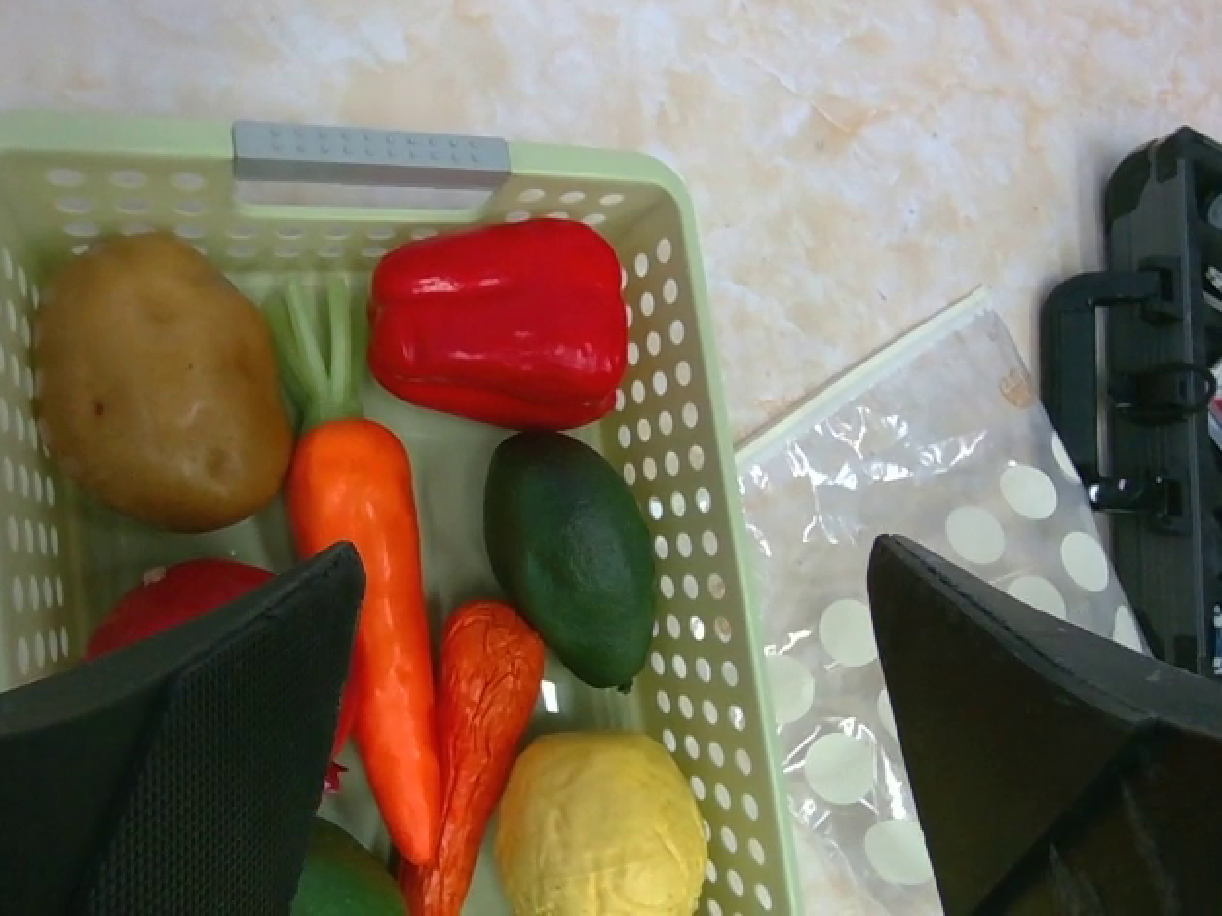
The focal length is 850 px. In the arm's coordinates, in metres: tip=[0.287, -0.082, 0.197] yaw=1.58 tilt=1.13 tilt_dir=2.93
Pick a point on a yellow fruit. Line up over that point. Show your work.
Yellow fruit: at (597, 848)
Going straight down, the gripper lands at: (427, 589)
Gap right in the picture ~ 0.047 m
Gap up in the picture ~ -0.077 m
Picture right, in the arm's axes = (cos(yaw), sin(yaw)) = (cos(1.58), sin(1.58)) = (-0.009, 1.000)
Picture up, in the arm's axes = (-sin(yaw), cos(yaw)) = (-1.000, -0.009)
Move = gap right * picture right + gap up * picture up = 0.047 * (-0.009, 1.000) + (-0.077) * (-1.000, -0.009) = (0.077, 0.048) m
Goal = tip + move = (0.287, -0.082) + (0.077, 0.048) = (0.364, -0.034) m
Distance to move = sqrt(0.077**2 + 0.048**2) = 0.091 m
Lined up before moving (within 0.02 m)? 0.091 >= 0.02, so no
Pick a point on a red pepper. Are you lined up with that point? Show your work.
Red pepper: at (499, 326)
Going straight down, the gripper lands at: (427, 589)
Gap right in the picture ~ 0.011 m
Gap up in the picture ~ 0.083 m
Picture right, in the arm's axes = (cos(yaw), sin(yaw)) = (cos(1.58), sin(1.58)) = (-0.009, 1.000)
Picture up, in the arm's axes = (-sin(yaw), cos(yaw)) = (-1.000, -0.009)
Move = gap right * picture right + gap up * picture up = 0.011 * (-0.009, 1.000) + 0.083 * (-1.000, -0.009) = (-0.083, 0.010) m
Goal = tip + move = (0.287, -0.082) + (-0.083, 0.010) = (0.204, -0.072) m
Distance to move = sqrt((-0.083)**2 + 0.010**2) = 0.084 m
Lined up (within 0.02 m)? 0.084 >= 0.02, so no
